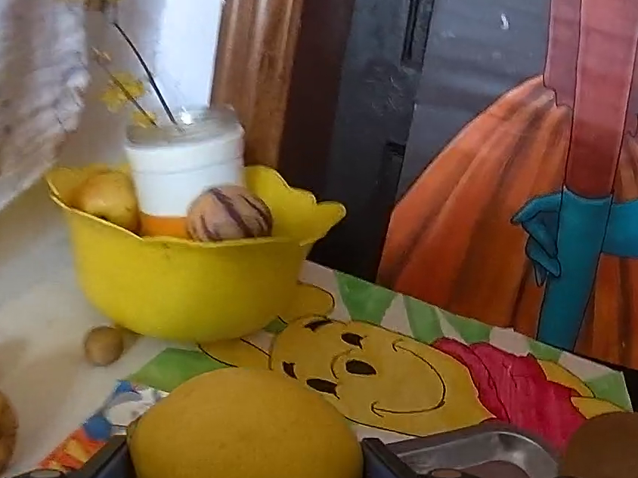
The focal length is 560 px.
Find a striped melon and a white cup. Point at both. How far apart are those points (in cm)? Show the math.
Striped melon: at (230, 216), depth ≈ 32.9 cm
White cup: at (184, 163), depth ≈ 35.0 cm
Difference in the image plane ≈ 4.9 cm
Depth difference = 35.0 - 32.9 = 2.1 cm
Total distance = √(difference in the image plane² + depth difference²) = √(4.9² + 2.1²) = 5.3 cm
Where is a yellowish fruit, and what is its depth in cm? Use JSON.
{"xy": [109, 197], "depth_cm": 39.2}
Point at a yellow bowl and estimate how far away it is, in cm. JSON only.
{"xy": [196, 280], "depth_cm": 35.2}
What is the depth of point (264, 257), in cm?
34.8
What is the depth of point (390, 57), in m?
0.644
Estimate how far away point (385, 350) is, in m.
0.447
